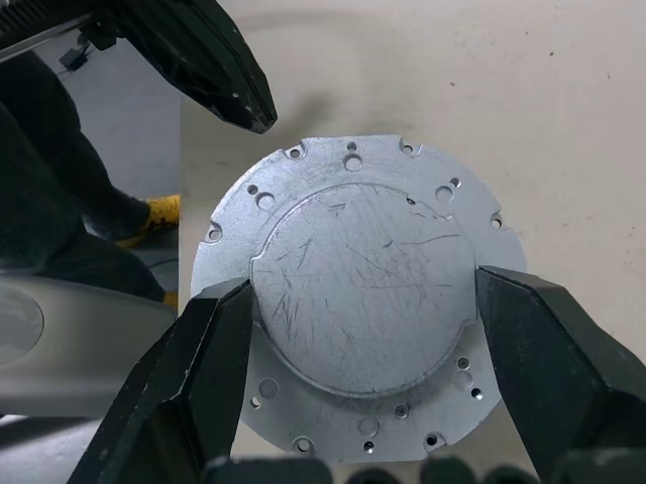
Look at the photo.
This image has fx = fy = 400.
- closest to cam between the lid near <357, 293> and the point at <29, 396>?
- Between the lid near <357, 293> and the point at <29, 396>, the one that comes first in depth is the lid near <357, 293>.
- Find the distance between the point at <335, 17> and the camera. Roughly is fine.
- The point at <335, 17> has a depth from the camera of 23 centimetres.
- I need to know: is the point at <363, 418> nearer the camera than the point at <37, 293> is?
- Yes
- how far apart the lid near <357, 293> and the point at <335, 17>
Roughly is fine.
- A straight line from the lid near <357, 293> to the point at <335, 17> would be 20 centimetres long.
